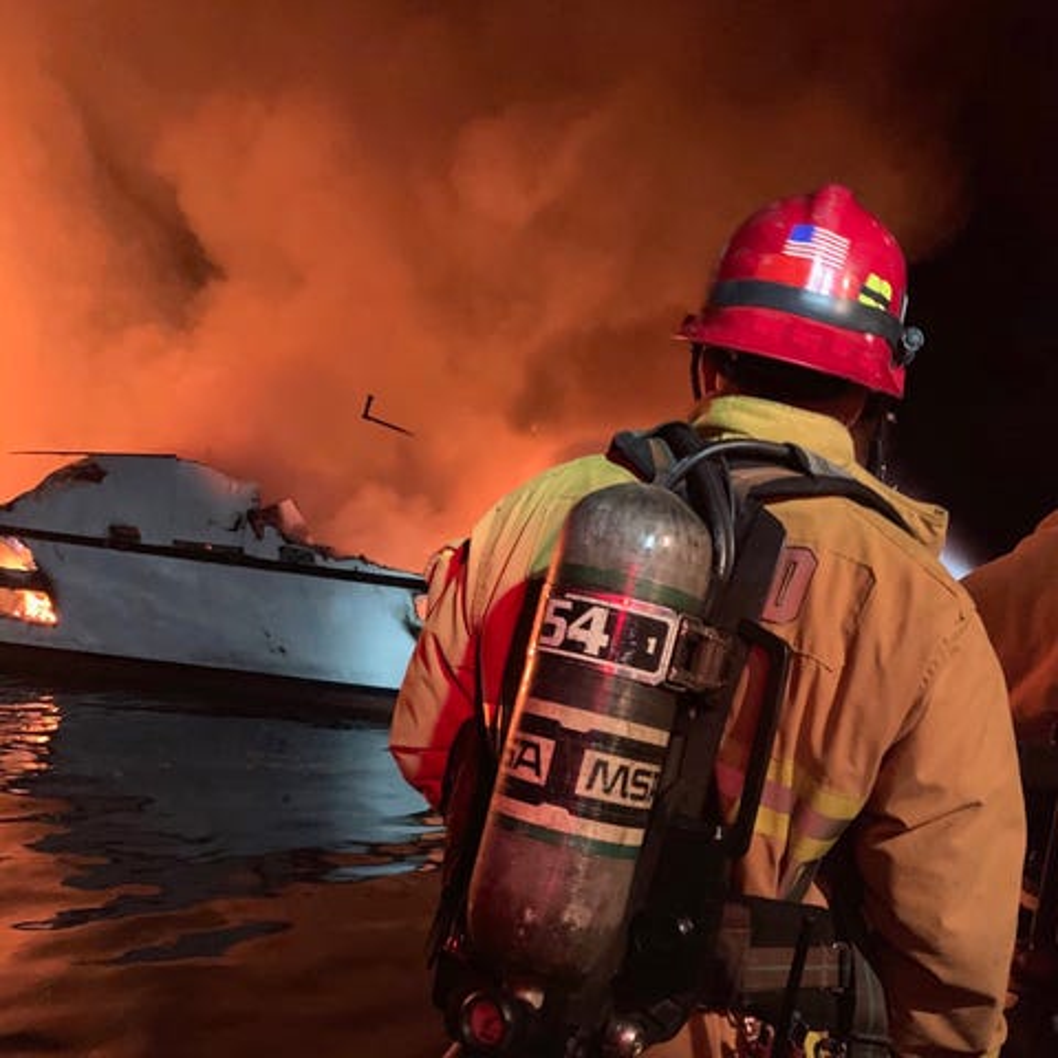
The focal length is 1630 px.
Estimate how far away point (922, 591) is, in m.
1.574
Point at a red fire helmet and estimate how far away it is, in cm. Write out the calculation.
Location: (814, 292)
Opposite edges: (721, 261), (920, 331)
Span in the image = √((920 - 721)² + (331 - 261)²) = 211 px
Actual span ≈ 23.8 cm
Distance = focal length × actual span / span in the image = 1630 × 23.8 / 211 = 183.9 cm
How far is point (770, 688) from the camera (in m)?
1.551
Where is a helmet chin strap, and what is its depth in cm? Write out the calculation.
Location: (880, 441)
Opposite edges: (876, 477), (887, 402)
Span in the image = √((887 - 876)² + (477 - 402)²) = 76 px
Actual span ≈ 9.1 cm
Distance = focal length × actual span / span in the image = 1630 × 9.1 / 76 = 195.2 cm
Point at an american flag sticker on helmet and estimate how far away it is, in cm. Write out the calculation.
Location: (816, 245)
Opposite edges: (787, 236), (847, 254)
Span in the image = √((847 - 787)² + (254 - 236)²) = 63 px
Actual span ≈ 7.0 cm
Distance = focal length × actual span / span in the image = 1630 × 7.0 / 63 = 181.1 cm
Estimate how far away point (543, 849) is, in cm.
150.4
